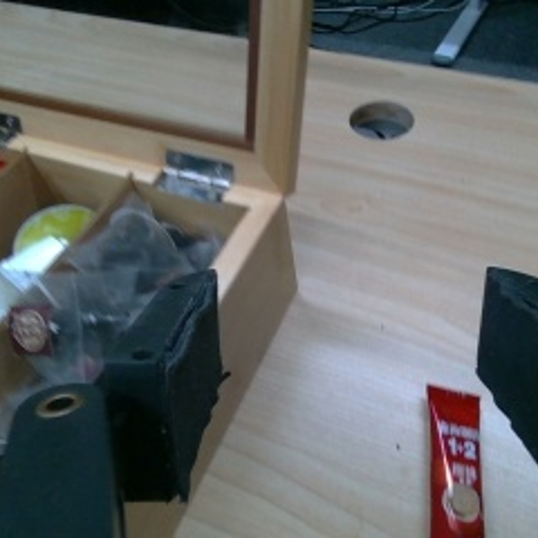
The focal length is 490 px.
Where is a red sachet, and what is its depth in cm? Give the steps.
Position in the image: (456, 406)
Endpoints: (434, 462), (481, 461)
Size in the image = sqrt((481 - 434)^2 + (462 - 461)^2) = 47 px
Real size: about 2.1 cm
Distance from the camera = focal length * real size / size in the image = 490 * 2.1 / 47 = 21.9 cm
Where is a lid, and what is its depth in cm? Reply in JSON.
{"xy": [135, 79], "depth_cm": 43.5}
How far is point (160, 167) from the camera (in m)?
0.244
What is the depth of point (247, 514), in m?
0.212
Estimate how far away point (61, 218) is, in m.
0.254
